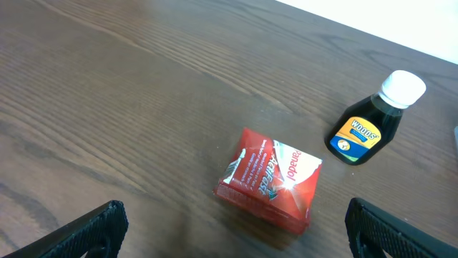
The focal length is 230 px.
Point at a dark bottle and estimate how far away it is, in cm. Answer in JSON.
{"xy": [363, 131], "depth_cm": 23.4}
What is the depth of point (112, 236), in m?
0.091
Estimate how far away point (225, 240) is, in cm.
20.0
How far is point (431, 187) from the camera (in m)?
0.271
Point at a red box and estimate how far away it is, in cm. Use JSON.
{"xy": [268, 182], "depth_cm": 20.4}
